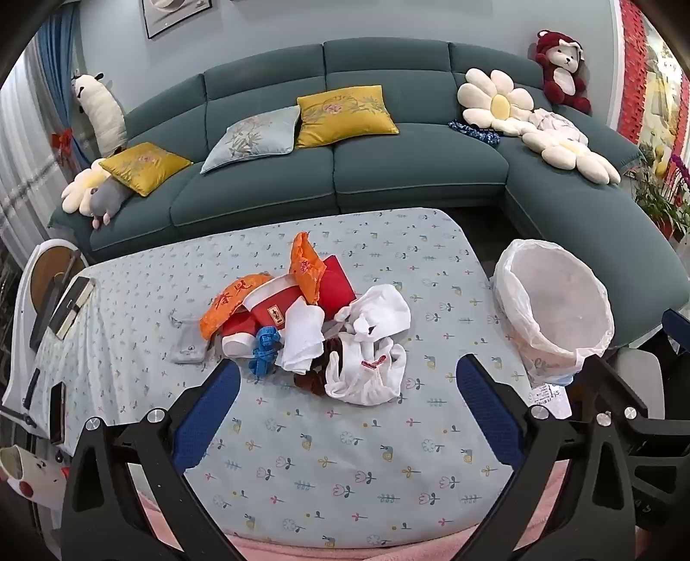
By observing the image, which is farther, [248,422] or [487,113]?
[487,113]

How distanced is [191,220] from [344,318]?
2.944 ft

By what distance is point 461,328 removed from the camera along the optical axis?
35.9 centimetres

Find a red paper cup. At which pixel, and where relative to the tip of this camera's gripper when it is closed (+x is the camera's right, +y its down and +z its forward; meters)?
[276,307], offset (-0.098, 0.003, 0.238)

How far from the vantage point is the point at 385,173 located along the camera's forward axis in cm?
87.3

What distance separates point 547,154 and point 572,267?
0.667 metres

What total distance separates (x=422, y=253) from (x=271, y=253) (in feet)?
0.971

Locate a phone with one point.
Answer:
[58, 414]

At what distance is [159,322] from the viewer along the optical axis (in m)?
0.424

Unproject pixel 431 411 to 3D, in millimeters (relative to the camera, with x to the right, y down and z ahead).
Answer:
(105, 162, 286)

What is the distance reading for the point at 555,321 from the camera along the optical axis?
450 mm

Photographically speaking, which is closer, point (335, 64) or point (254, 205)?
point (254, 205)

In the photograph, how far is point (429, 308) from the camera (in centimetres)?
39.0

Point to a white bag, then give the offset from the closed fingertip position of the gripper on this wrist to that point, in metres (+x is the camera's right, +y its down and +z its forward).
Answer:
[556,311], offset (0.465, 0.034, 0.316)

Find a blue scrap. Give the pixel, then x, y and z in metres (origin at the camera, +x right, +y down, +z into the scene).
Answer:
(264, 350), at (-0.109, 0.093, 0.335)

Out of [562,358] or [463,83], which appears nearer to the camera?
[562,358]

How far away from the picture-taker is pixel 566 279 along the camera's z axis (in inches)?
16.21

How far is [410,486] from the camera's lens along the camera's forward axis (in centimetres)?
22.7

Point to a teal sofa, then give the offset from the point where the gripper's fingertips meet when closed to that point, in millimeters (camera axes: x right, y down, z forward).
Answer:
[388,164], offset (152, -444, 741)

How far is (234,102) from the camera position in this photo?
1.147 metres

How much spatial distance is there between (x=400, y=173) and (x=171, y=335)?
0.842 m

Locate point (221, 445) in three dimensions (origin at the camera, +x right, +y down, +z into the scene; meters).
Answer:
(-0.165, 0.219, 0.274)

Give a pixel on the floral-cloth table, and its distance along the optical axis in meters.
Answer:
(345,466), 0.253 meters
